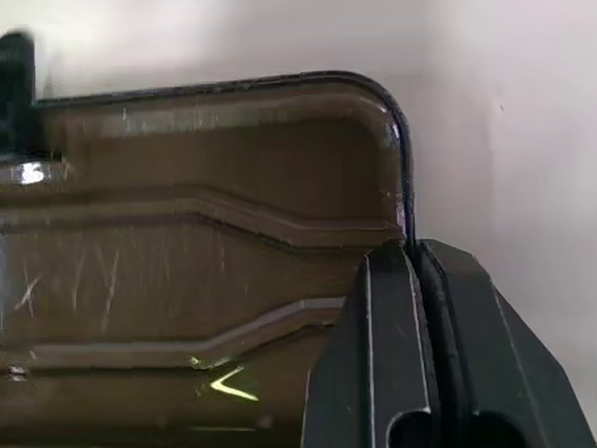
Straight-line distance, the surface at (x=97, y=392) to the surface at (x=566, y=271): 4 in.
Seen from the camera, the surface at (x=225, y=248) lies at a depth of 4 in.
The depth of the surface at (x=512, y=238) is 4 in.
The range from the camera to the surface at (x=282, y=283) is 4 in.
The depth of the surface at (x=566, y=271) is 4 in.
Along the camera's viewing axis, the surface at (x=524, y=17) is 4 in out.
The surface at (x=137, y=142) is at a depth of 4 in.
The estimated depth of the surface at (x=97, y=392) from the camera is 5 in.
